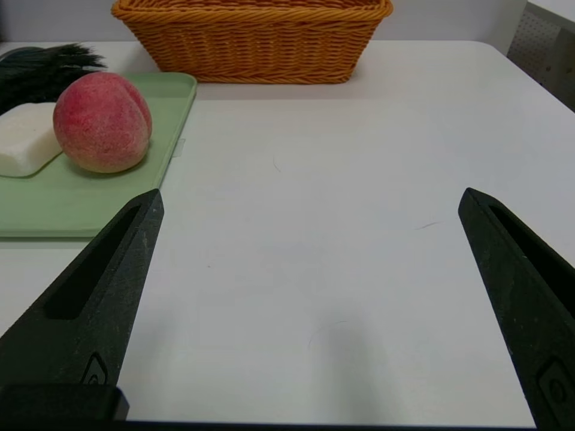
> please estimate depth for the spot at [524, 32]
Use cm. Roughly is fine.
89 cm
> What's the z-distance of the spot at [345, 105] from the camera, in cm? Roughly is fine.
42 cm
> For this image, determine the depth of the spot at [242, 394]. Use cm. Roughly is fine.
18 cm
